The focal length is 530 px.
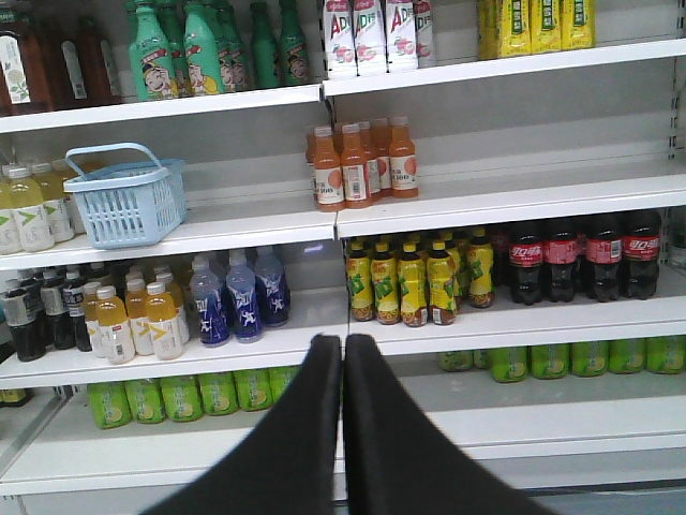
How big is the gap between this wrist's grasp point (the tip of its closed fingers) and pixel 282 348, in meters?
1.168

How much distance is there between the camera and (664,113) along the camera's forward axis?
1.357m

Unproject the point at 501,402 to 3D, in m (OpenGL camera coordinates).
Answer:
(0.411, -0.408, -1.353)

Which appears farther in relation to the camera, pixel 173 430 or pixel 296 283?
pixel 296 283

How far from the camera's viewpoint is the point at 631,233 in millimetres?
1237

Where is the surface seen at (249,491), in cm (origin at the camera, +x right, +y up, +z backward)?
(-1.0, -2.9, -6.2)

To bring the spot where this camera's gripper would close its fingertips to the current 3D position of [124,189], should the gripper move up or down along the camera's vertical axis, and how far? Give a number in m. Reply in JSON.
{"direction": "up", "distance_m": 0.139}

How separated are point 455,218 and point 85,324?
3.088ft

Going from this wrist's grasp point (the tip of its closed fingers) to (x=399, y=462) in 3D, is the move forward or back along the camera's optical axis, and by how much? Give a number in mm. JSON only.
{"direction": "back", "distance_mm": 51}

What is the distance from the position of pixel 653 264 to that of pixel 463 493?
1386 millimetres

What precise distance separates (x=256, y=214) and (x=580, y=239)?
0.791m

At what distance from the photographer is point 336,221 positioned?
3.802 ft

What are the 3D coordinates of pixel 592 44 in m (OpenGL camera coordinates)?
(0.528, 0.415, -1.110)

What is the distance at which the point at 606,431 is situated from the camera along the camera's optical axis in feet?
3.996

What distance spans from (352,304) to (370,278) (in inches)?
3.42

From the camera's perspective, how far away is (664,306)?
1233 mm

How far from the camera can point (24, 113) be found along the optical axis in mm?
1133

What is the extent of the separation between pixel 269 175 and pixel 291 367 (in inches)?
20.53

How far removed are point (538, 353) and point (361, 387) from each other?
143.7 cm

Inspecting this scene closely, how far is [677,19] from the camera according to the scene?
4.230ft

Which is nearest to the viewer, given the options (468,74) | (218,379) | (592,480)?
(468,74)

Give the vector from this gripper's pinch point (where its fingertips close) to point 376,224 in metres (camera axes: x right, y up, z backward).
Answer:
(0.080, 0.068, -1.008)

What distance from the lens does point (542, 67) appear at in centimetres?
101.5

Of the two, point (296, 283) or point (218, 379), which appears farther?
point (296, 283)

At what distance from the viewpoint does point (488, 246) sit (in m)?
1.283

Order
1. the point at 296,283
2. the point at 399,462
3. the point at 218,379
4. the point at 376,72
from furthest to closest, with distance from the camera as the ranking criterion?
the point at 296,283
the point at 218,379
the point at 376,72
the point at 399,462

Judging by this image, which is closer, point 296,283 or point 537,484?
point 537,484
